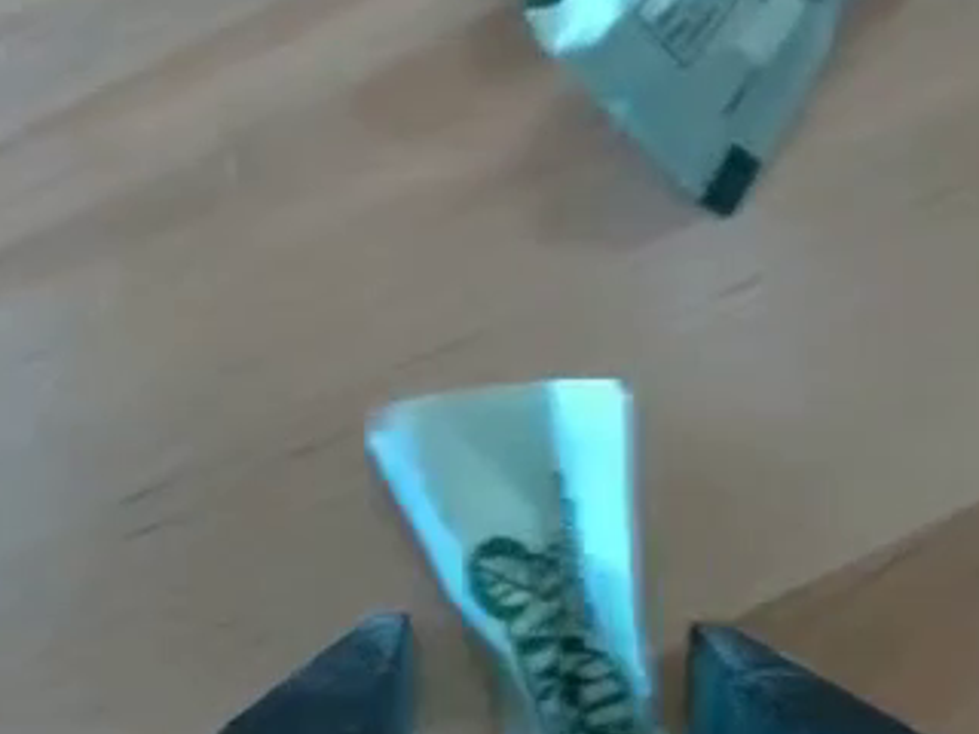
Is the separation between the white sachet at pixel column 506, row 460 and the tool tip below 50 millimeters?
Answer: yes
